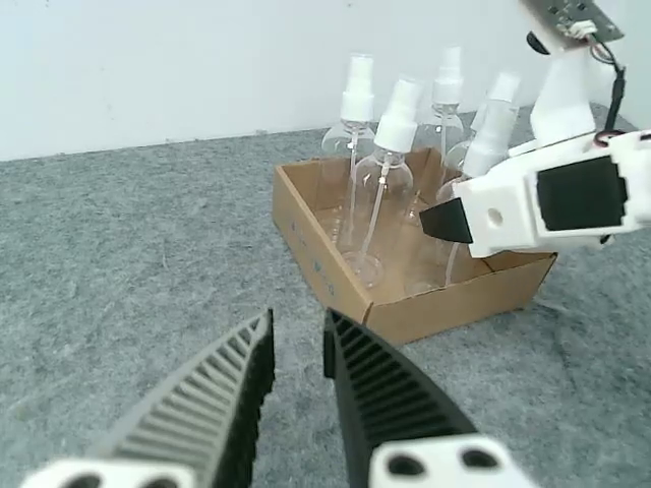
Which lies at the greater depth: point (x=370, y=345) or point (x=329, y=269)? point (x=329, y=269)
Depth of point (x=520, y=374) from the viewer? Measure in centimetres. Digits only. 29.9
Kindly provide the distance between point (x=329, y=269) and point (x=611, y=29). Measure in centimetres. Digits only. 19.1
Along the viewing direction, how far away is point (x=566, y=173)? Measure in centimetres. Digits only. 17.3
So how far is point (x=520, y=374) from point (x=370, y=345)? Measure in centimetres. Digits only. 22.9
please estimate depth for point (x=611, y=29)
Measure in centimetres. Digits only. 19.6
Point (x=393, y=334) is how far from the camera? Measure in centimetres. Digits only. 28.8
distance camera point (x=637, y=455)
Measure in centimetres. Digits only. 26.4
